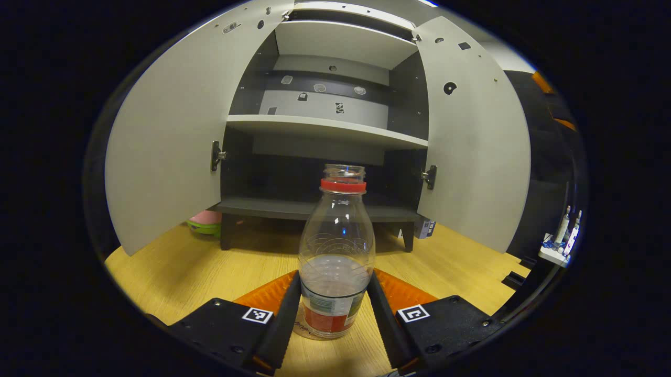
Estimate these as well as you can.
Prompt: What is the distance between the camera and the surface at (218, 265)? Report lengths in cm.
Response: approximately 25.6 cm

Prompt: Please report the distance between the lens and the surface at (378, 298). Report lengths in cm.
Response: approximately 9.3 cm

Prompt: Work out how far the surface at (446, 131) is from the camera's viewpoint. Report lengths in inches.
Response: approximately 11.2 in

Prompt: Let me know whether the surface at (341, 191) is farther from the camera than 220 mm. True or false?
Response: false

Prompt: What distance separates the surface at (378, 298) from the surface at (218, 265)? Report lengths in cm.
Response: approximately 33.2 cm

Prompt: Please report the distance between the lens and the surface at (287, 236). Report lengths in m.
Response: approximately 0.437 m

